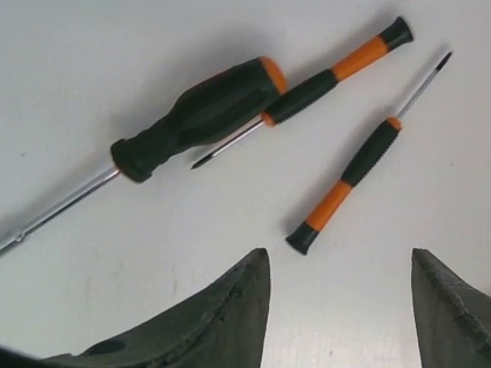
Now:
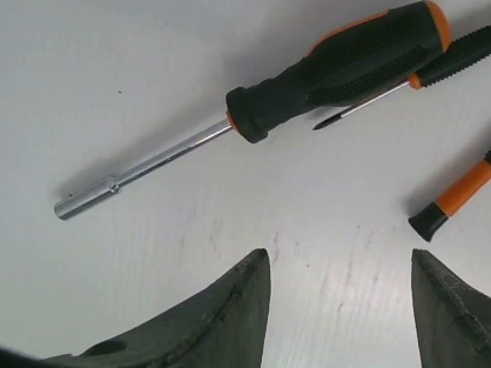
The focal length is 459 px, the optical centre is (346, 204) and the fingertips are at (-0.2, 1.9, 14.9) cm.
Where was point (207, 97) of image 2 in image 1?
[97, 151]
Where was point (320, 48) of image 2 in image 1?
[181, 100]
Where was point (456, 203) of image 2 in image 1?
[322, 220]
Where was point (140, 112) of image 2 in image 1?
[39, 169]
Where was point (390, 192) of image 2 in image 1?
[266, 217]
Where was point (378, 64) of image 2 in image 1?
[226, 106]
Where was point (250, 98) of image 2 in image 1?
[129, 144]
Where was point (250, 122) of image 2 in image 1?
[131, 165]
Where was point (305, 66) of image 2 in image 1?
[172, 115]
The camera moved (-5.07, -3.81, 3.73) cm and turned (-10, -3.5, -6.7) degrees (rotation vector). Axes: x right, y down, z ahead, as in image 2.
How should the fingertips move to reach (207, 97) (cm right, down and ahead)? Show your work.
Match in image 1: (97, 151)
Lens distortion: small
Without the rotation = (97, 151) rotated by (10, 3.5, 6.7) degrees = (135, 42)
Parallax in x = 135 - 207 = -72 px
Pixels from centre = 135 - 346 = -211 px
Depth = (focal length * move right - pixels from centre * move ahead) / parallax = (459 * (-5.07) - (-211) * 3.73) / (-72) = (-2327.13 - (-787.03)) / (-72) = -1540.1 / (-72) = 21.4 cm
Right of the camera = (x - centre x) * depth / focal length = (207 - 346) * 21.4 / 459 = -6.5 cm
Down from the camera = (y - centre y) * depth / focal length = (97 - 204) * 21.4 / 459 = -5.0 cm
From the fingertips = (right, down, depth) - fingertips = (-6.5, -5.0, 21.4) - (-0.2, 1.9, 14.9) = (-6.3, -6.9, 6.5) cm
If I closed now, would that point be between the fingertips? no
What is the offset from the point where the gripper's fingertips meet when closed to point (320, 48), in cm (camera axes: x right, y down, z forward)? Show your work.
Match in image 1: (181, 100)
Lens distortion: small
Without the rotation = (181, 100) rotated by (10, 3.5, 6.7) degrees = (222, -4)
Parallax in x = 222 - 320 = -98 px
Pixels from centre = 222 - 346 = -124 px
Depth = (focal length * move right - pixels from centre * move ahead) / parallax = (459 * (-5.07) - (-124) * 3.73) / (-98) = (-2327.13 - (-462.52)) / (-98) = -1864.61 / (-98) = 19.0 cm
Right of the camera = (x - centre x) * depth / focal length = (320 - 346) * 19.0 / 459 = -1.1 cm
Down from the camera = (y - centre y) * depth / focal length = (48 - 204) * 19.0 / 459 = -6.5 cm
From the fingertips = (right, down, depth) - fingertips = (-1.1, -6.5, 19.0) - (-0.2, 1.9, 14.9) = (-0.9, -8.4, 4.1) cm
If I closed now, would that point be between the fingertips? no
